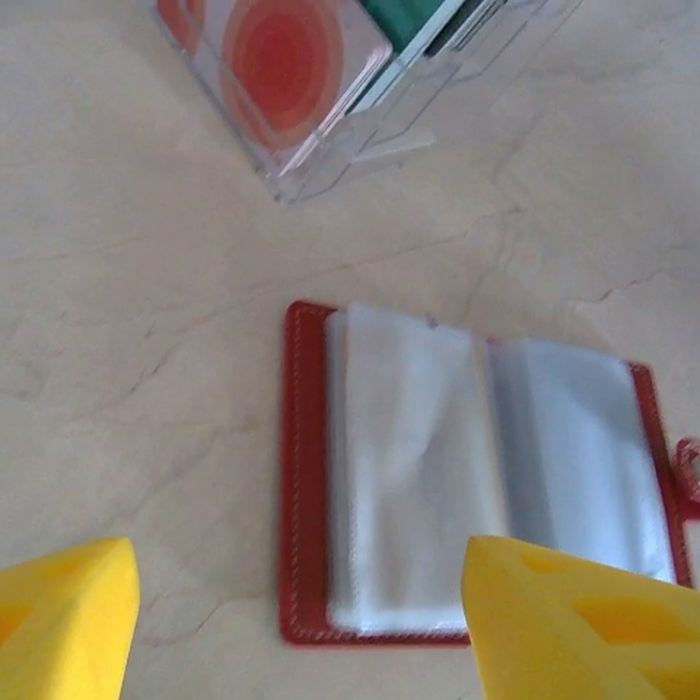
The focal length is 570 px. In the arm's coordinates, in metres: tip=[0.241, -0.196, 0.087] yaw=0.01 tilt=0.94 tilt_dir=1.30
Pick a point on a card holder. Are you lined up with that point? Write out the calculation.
Card holder: at (305, 575)
Going straight down, the gripper lands at: (202, 588)
Offset right in the picture ~ 0.028 m
Offset up in the picture ~ 0.004 m
Picture right, in the arm's axes = (cos(yaw), sin(yaw)) = (cos(0.01), sin(0.01)) = (1.000, 0.010)
Picture up, in the arm's axes = (-sin(yaw), cos(yaw)) = (-0.010, 1.000)
Move = offset right * picture right + offset up * picture up = 0.028 * (1.000, 0.010) + 0.004 * (-0.010, 1.000) = (0.028, 0.004) m
Goal = tip + move = (0.241, -0.196) + (0.028, 0.004) = (0.269, -0.192) m
Distance to move = sqrt(0.028**2 + 0.004**2) = 0.028 m
Lined up (within 0.02 m)? 0.028 >= 0.02, so no
